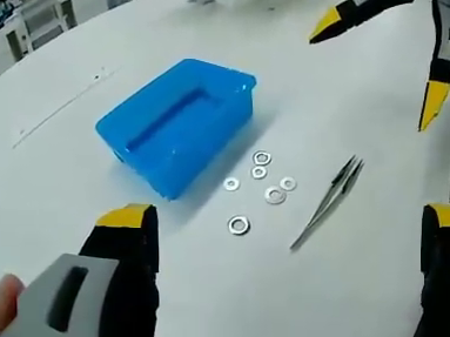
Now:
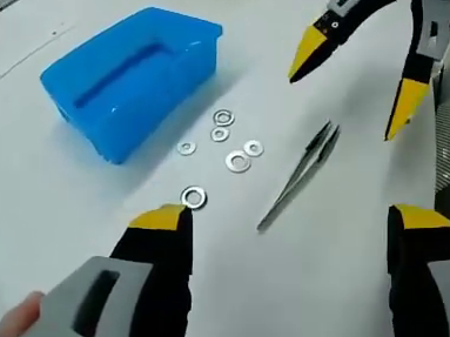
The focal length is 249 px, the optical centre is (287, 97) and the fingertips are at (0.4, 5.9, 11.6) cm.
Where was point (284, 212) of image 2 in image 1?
[314, 235]
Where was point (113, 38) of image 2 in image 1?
[159, 88]
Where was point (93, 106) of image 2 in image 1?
[147, 149]
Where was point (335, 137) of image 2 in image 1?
[358, 170]
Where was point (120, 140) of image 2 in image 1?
[175, 179]
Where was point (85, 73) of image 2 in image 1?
[135, 120]
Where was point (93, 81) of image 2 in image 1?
[143, 127]
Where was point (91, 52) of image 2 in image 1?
[140, 102]
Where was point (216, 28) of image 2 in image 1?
[251, 79]
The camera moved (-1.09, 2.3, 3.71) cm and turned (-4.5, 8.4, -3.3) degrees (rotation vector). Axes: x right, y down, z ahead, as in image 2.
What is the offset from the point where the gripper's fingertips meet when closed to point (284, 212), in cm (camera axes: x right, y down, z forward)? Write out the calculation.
In image 1: (314, 235)
Lens distortion: too large to triangulate
Depth by eye ≈ 16.3 cm
Right of the camera ≈ -0.2 cm
Down from the camera ≈ 8.2 cm
From the fingertips = (right, down, depth) - fingertips = (-0.2, 8.2, 16.3) - (0.4, 5.9, 11.6) = (-0.6, 2.3, 4.7) cm
Between the fingers? no
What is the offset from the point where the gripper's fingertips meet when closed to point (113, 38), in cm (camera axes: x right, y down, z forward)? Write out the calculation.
In image 1: (159, 88)
Lens distortion: too large to triangulate
Depth by eye ≈ 22.4 cm
Right of the camera ≈ -19.7 cm
Down from the camera ≈ -6.7 cm
From the fingertips = (right, down, depth) - fingertips = (-19.7, -6.7, 22.4) - (0.4, 5.9, 11.6) = (-20.1, -12.6, 10.8) cm
Between the fingers? no
